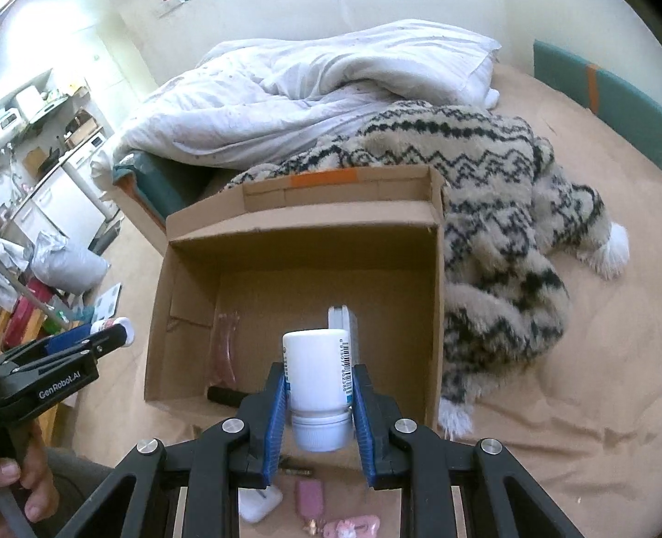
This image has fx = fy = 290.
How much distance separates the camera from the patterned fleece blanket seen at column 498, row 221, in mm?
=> 283 mm
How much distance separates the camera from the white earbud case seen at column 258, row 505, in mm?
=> 205 mm
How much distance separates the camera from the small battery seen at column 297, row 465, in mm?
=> 245 mm
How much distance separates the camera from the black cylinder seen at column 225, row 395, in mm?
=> 301 mm
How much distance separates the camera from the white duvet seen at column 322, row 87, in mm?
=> 600 mm
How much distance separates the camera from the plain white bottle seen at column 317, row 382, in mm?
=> 99 mm
